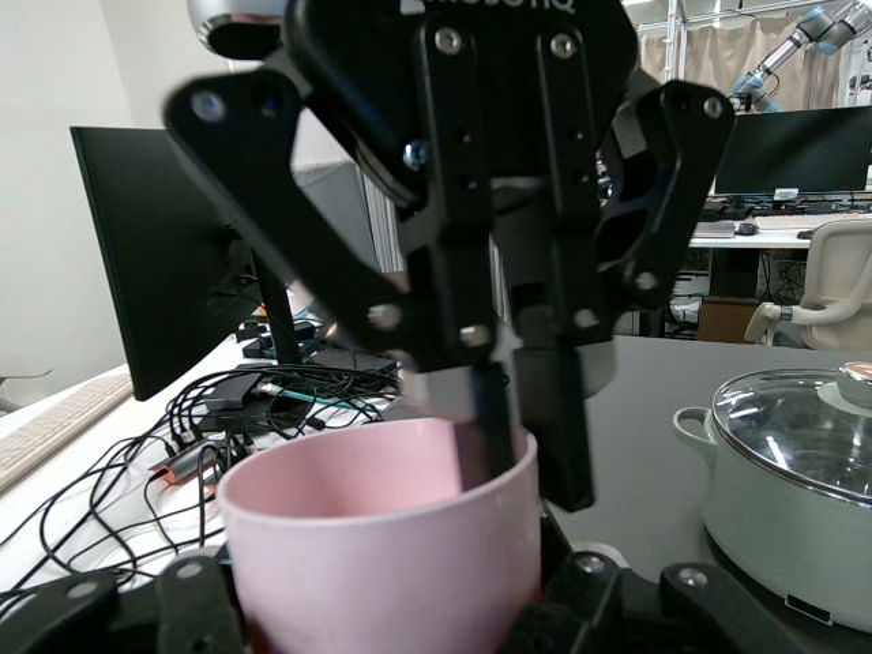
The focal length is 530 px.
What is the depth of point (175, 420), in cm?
83.1
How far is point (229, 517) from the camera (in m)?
0.107
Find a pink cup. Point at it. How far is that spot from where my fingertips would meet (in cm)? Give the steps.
Where the fingertips would meet: at (407, 532), depth ≈ 16.4 cm
Pink cup: at (364, 552), depth ≈ 9.8 cm
Forward = object depth − fingertip depth = 9.8 − 16.4 = -6.6 cm
Right of the fingertips ≈ -0.4 cm
Down from the fingertips ≈ -2.1 cm
Total distance = √(forward² + right² + down²) = √((-6.6)² + (-0.4)² + (-2.1)²) = 6.9 cm
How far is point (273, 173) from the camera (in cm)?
10.5
